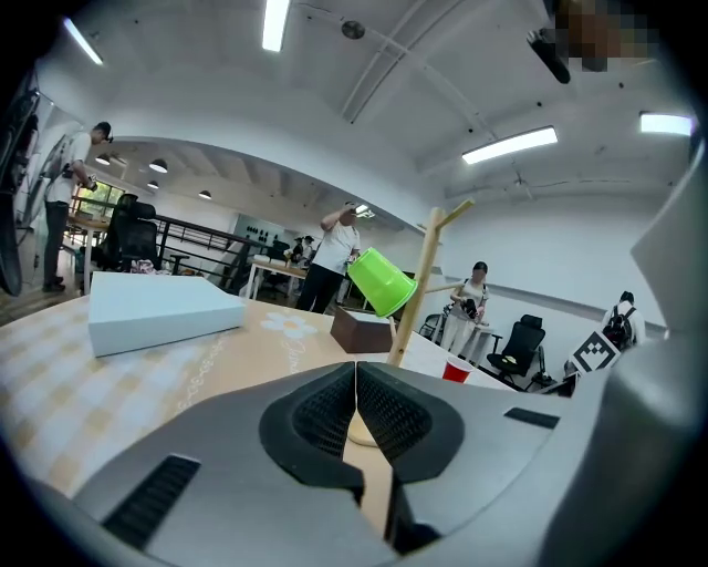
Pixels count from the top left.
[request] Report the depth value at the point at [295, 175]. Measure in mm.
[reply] 2390mm
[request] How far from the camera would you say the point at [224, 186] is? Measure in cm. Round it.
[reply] 356cm
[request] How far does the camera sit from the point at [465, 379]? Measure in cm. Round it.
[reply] 33cm
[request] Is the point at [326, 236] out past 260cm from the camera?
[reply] no
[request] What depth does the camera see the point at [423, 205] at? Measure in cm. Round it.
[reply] 321cm
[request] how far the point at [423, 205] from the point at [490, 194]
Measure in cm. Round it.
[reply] 144cm
